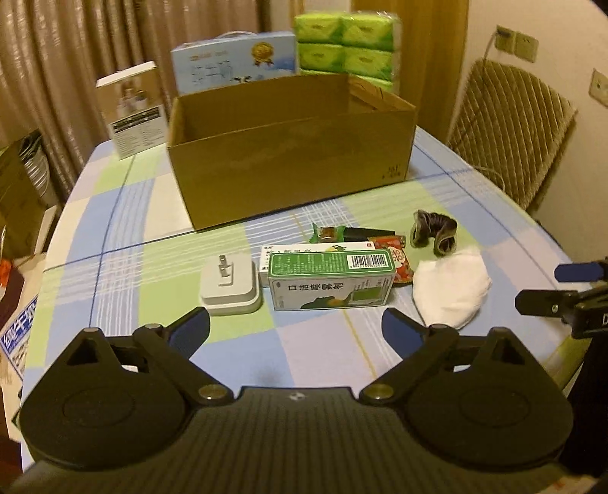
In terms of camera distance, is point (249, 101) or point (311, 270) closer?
point (311, 270)

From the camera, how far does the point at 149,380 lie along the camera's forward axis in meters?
0.059

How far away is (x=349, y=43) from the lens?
56.4 centimetres

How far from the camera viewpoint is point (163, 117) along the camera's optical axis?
20.62 inches

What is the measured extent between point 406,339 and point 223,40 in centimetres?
63.5

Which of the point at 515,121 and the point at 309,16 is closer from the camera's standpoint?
the point at 309,16

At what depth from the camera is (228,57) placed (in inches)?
19.79

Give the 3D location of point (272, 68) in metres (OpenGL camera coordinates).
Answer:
(-0.053, 0.379, -0.535)

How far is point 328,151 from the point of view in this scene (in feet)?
1.127

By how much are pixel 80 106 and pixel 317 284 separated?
1612mm

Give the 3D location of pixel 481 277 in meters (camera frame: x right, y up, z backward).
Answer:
(0.180, -0.035, -0.235)

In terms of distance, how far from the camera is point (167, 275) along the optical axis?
316 mm

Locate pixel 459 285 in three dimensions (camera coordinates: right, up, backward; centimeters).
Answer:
(15.9, -4.2, -24.4)

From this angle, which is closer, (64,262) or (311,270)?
(311,270)

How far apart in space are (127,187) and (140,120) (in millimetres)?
163

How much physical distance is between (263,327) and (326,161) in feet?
0.715

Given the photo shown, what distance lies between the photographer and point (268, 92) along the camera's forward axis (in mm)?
456

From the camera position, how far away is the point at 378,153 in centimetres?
37.2

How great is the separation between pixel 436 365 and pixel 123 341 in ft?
0.340

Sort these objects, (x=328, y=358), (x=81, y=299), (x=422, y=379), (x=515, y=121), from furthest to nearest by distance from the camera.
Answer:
(x=515, y=121) → (x=81, y=299) → (x=328, y=358) → (x=422, y=379)

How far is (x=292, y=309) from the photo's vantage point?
10.96 inches

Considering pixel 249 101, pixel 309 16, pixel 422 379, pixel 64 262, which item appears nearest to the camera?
pixel 422 379

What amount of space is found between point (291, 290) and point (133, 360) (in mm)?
181
